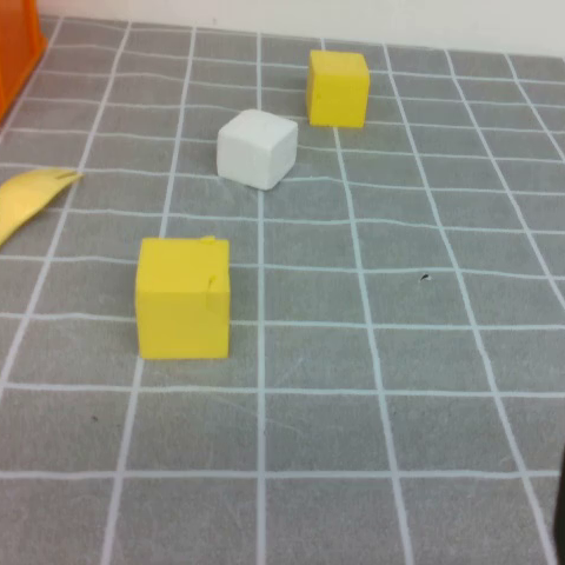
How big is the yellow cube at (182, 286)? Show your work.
True size ≈ 4.7 cm
Endpoints: (182, 239), (182, 358)
Size in the image = 358 − 239 = 119 px
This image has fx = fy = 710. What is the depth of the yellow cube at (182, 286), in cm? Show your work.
Distance = focal length × true size ÷ size in the image = 710 × 4.7 ÷ 119 = 28.0 cm
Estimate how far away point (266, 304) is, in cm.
31.4
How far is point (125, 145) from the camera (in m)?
0.40
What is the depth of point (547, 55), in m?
0.57
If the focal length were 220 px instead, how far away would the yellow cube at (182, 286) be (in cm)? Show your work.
Distance = focal length × true size ÷ size in the image = 220 × 4.7 ÷ 119 = 8.7 cm
